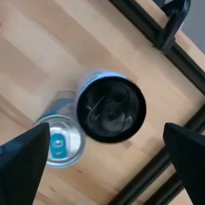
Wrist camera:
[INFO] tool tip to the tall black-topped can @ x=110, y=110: 3.6 cm
